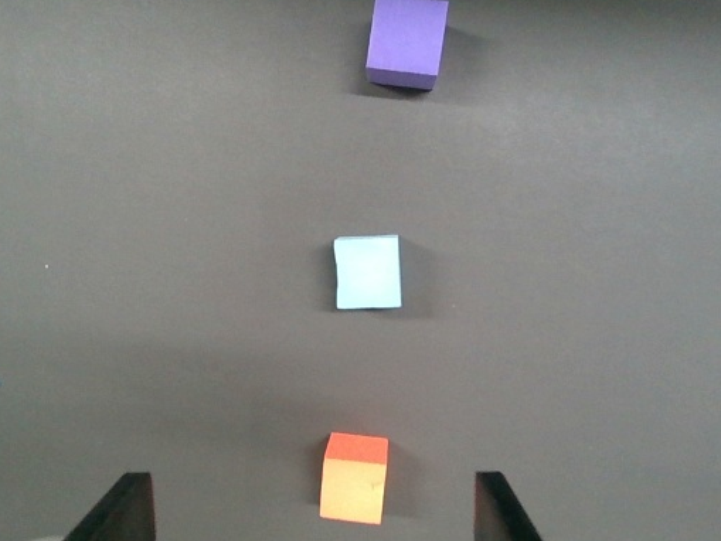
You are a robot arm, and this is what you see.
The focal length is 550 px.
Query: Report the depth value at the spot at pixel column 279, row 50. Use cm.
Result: 53.3
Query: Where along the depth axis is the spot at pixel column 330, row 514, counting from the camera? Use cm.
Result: 52.3
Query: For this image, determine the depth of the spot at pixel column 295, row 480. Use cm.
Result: 58.1
